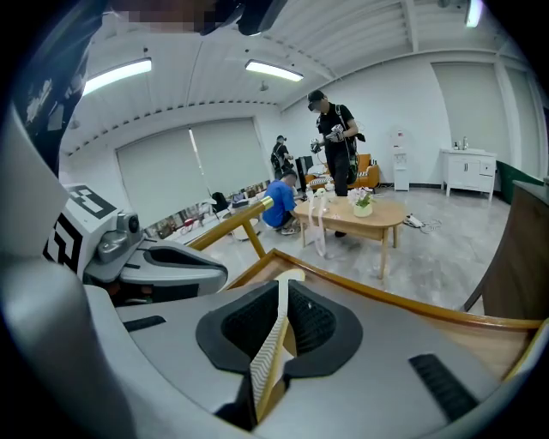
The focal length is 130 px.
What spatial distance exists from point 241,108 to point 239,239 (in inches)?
128.72

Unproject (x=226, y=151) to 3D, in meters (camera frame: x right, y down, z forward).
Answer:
(-1.366, -1.730, 2.920)

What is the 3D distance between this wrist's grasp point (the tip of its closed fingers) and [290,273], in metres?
0.15

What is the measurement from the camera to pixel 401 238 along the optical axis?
100.8 cm

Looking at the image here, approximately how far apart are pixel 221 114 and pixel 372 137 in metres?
3.46

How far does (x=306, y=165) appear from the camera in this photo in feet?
11.12

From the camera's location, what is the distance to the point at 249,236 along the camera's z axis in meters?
0.30

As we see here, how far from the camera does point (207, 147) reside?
2.63 metres

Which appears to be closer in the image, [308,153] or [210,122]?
[210,122]

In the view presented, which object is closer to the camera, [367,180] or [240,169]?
[367,180]

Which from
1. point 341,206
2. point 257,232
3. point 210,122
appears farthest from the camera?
point 210,122

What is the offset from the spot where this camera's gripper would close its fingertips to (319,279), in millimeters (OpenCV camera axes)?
(76, 56, 111)

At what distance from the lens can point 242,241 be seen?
210.1 centimetres

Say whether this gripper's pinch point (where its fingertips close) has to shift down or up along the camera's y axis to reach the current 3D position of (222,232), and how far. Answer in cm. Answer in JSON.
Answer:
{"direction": "up", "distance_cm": 2.6}

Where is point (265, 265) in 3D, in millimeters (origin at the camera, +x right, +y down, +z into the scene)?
(-38, 111, 305)

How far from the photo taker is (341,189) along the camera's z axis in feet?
4.45

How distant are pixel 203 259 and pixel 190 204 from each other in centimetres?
324.8

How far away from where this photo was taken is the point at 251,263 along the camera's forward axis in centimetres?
153.4

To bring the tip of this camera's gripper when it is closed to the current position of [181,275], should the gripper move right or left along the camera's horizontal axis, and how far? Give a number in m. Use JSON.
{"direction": "left", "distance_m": 0.081}

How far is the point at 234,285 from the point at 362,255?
46.01 inches

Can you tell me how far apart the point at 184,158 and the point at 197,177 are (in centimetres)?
54.4

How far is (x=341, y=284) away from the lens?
183 millimetres

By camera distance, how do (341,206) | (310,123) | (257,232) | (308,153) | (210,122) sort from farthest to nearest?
(308,153), (310,123), (210,122), (257,232), (341,206)

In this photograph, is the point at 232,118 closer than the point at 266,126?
Yes

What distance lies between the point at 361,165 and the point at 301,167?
1507 millimetres

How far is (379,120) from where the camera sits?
1.86 metres

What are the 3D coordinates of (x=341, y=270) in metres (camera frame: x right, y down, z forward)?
(0.507, 0.424, 0.989)
